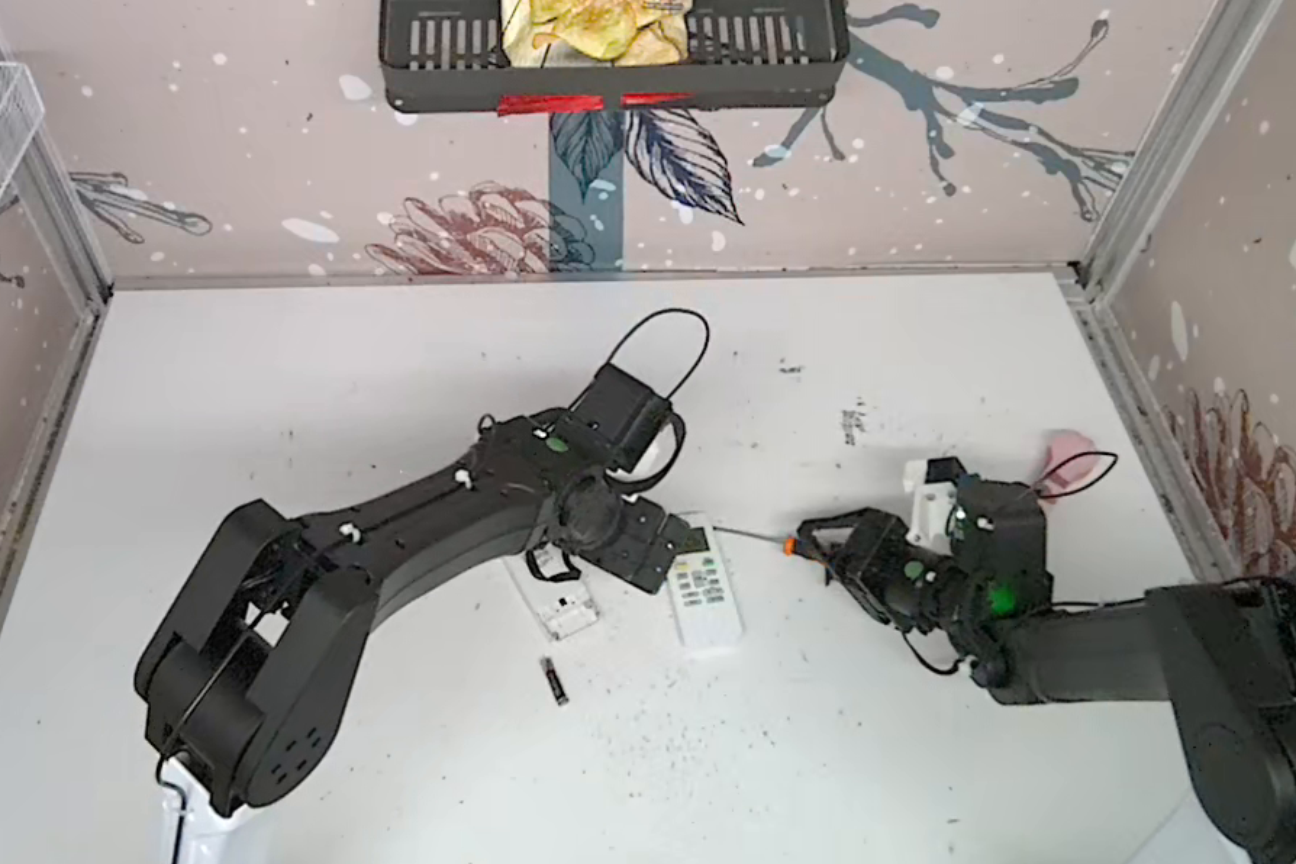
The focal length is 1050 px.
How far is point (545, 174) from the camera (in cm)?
118.2
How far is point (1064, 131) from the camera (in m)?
1.130
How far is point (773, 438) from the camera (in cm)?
109.4
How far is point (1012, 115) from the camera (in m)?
1.120
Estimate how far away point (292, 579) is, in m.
0.553
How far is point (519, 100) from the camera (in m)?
0.915
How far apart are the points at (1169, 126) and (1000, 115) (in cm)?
17.1
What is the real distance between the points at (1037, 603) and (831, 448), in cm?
33.0
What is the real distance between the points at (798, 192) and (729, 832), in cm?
69.5
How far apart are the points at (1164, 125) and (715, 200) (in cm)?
47.2
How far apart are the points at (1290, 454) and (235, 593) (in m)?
0.938
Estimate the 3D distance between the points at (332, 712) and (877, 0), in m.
0.842
